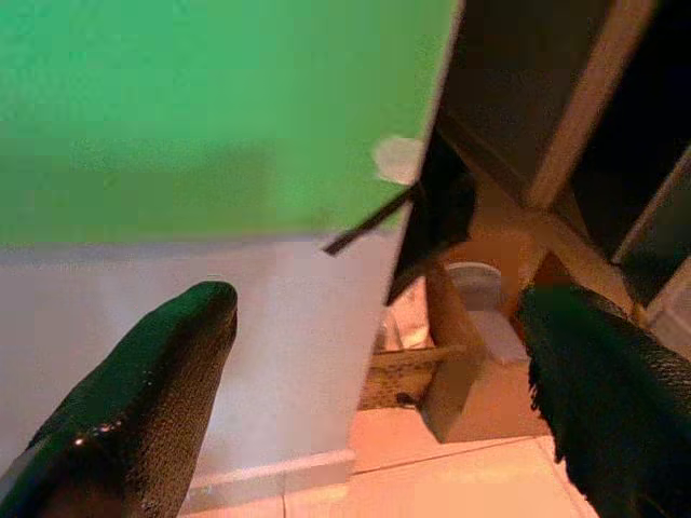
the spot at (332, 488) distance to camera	30.4 in.
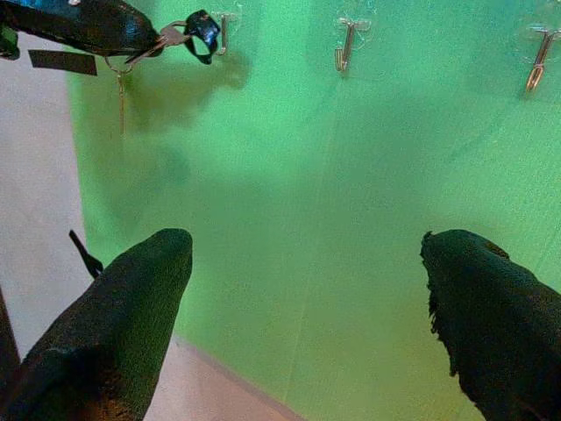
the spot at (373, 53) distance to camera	7.1 in.
